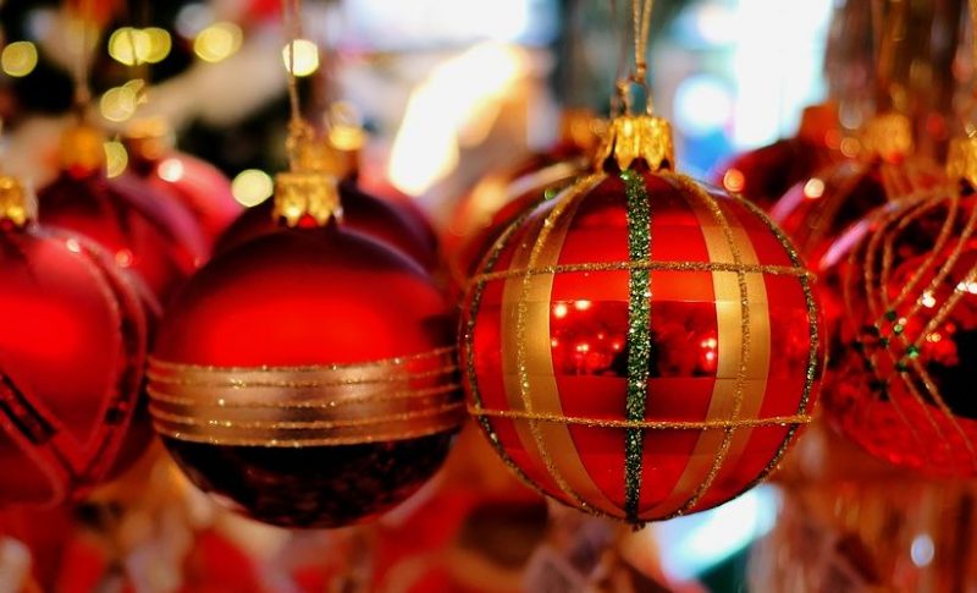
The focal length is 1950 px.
How far back from the lens is the decorative gold crown cap @ (x=638, y=142)?
(a) 91 mm
(b) 453 mm
(c) 155 mm
(d) 265 mm
b
I want to know how far the christmas ornament @ (x=640, y=340) is from the camera.
(a) 415 mm
(b) 71 mm
(c) 128 mm
(d) 231 mm
a
Pixel (x=966, y=415) closer than 300 mm to the lens?
(a) No
(b) Yes
a
depth from camera for pixel (x=281, y=246)
(a) 463 mm
(b) 215 mm
a
